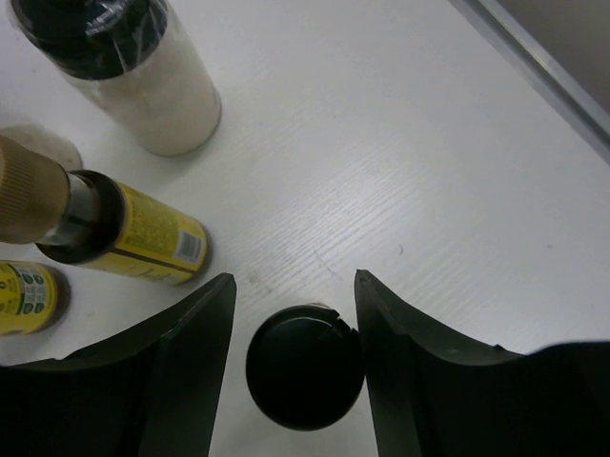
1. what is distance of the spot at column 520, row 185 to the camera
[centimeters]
about 24.0 centimeters
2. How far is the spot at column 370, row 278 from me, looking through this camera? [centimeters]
about 13.0 centimeters
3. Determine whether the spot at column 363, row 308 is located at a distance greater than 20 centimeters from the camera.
no
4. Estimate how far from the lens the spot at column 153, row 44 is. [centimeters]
about 16.7 centimeters
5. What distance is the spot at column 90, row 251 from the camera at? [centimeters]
about 13.5 centimeters
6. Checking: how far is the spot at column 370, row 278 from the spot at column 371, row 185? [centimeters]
about 12.5 centimeters
